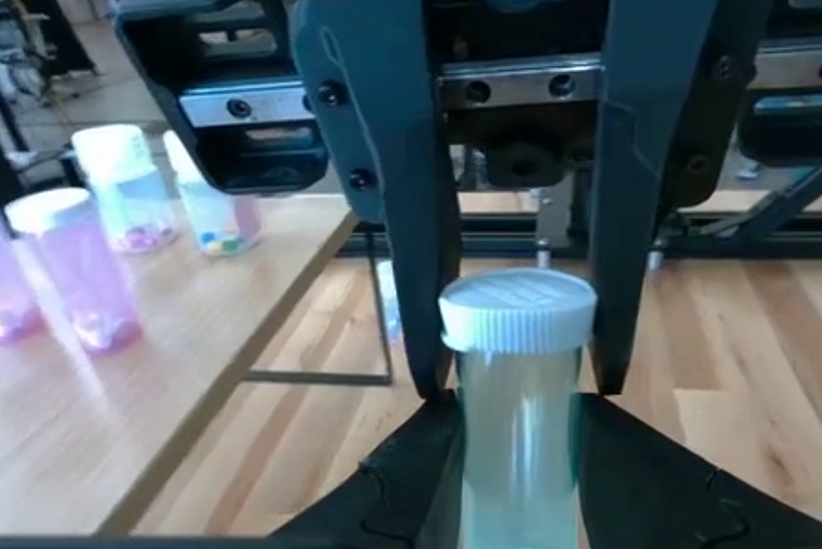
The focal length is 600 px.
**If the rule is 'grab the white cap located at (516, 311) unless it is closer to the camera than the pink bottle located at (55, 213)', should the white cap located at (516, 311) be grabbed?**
no

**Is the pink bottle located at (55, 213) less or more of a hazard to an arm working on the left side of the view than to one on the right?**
more

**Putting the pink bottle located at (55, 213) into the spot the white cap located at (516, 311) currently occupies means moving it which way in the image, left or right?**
right

